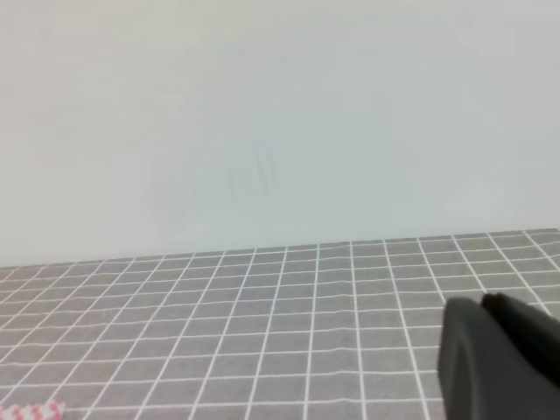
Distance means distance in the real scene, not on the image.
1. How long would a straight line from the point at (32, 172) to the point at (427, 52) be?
I'd say 503 millimetres.
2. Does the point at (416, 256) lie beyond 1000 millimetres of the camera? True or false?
false
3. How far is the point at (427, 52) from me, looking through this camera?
It's 592 millimetres away.
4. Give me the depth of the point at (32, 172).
Depth: 689 millimetres.
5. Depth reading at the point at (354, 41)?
The camera is 592 millimetres from the point at (354, 41).
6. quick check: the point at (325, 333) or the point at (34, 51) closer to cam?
The point at (325, 333), it seems.
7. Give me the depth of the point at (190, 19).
Looks like 596 millimetres.
